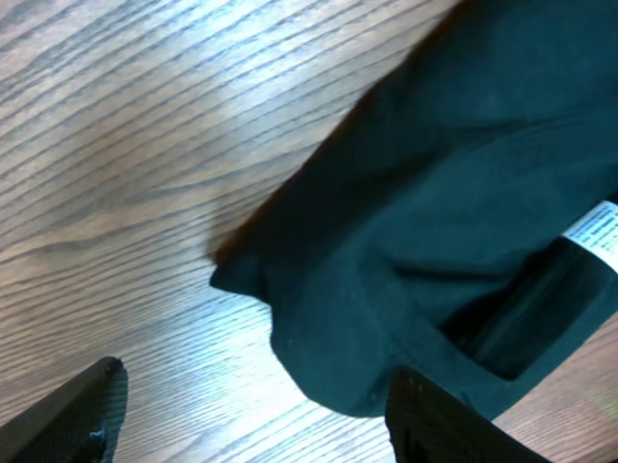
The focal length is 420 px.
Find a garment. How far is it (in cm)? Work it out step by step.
Pixel: (415, 270)
Opposite edges: (379, 84), (604, 321)
Apparent size = √((604 − 379)² + (321 − 84)²) = 327 px
Physical size ≈ 16.5 cm
Depth = focal length × physical size / apparent size = 420 × 16.5 / 327 = 21.2 cm
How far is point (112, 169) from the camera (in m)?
0.217
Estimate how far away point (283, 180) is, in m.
0.234
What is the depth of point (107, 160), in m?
0.215
